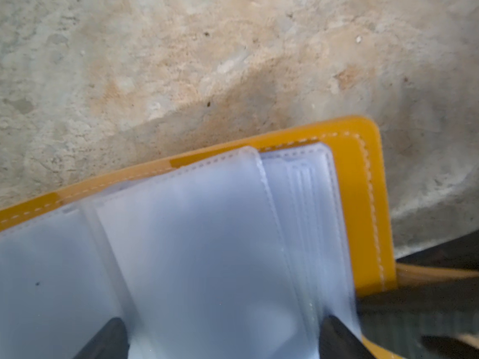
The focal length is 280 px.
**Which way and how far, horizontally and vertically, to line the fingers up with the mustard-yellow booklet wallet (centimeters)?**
Approximately 1.0 cm to the right and 3.8 cm up.

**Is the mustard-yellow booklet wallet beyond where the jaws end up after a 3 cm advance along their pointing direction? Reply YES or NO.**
NO

